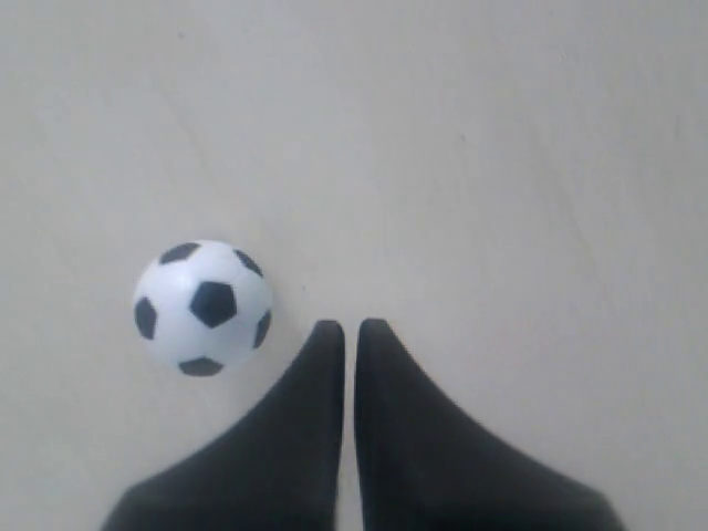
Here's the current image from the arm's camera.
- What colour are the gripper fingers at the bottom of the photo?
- The gripper fingers are dark, close to black.
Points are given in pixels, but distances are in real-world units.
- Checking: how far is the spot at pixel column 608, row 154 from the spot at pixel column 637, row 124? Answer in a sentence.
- It comes to 9 mm.
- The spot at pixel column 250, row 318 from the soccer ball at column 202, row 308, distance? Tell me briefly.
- Somewhere around 12 mm.
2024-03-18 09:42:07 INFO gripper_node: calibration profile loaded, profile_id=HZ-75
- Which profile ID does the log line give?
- The profile ID is HZ-75.
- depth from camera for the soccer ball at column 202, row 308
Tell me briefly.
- Close to 127 mm.
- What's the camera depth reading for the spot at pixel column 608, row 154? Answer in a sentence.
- I'd say 131 mm.
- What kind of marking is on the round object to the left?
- It has dark pentagon-shaped patches spread over a lighter background.
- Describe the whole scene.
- A small soccer ball sits on the left side of a plain, pale surface. Two gripper fingers reach in from the bottom edge, with their tips close together. The rest of the surface is mostly empty, with a few faint streaks and specks.
